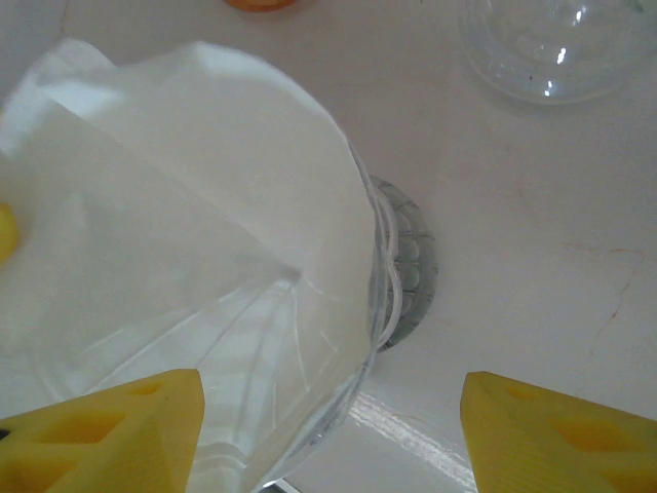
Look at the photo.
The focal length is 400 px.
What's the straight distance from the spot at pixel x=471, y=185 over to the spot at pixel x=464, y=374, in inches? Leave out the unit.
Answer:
4.4
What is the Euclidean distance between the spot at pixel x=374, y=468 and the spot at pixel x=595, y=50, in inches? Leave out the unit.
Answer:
10.8
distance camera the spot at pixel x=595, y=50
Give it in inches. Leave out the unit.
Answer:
8.6
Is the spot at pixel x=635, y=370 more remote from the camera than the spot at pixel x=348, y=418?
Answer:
No
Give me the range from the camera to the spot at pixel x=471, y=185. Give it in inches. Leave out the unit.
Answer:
9.3
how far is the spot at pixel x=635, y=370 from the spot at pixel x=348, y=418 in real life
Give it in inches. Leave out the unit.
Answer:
6.4
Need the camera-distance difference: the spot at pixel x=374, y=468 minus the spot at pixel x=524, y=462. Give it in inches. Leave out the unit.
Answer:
7.2
